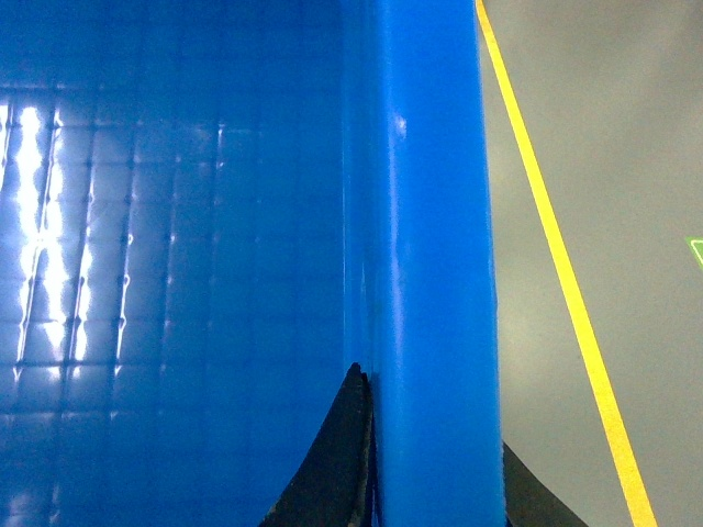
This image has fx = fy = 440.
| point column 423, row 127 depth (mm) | 67 |
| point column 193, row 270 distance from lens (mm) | 213 |
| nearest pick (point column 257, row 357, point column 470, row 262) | point column 470, row 262 |
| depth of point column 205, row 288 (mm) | 208 |
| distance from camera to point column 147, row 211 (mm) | 223 |
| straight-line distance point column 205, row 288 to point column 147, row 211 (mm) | 55 |
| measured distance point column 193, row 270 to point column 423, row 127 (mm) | 173 |
